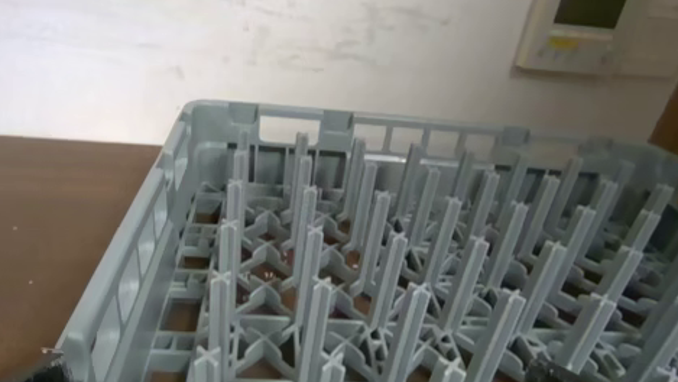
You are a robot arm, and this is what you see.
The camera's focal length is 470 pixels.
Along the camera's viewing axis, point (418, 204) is 17.1 in out.
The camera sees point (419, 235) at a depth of 17.3 in.
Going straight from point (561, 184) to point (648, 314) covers 5.5 in.
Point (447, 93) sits 24.7 in from the camera.
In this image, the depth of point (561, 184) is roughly 19.3 in.
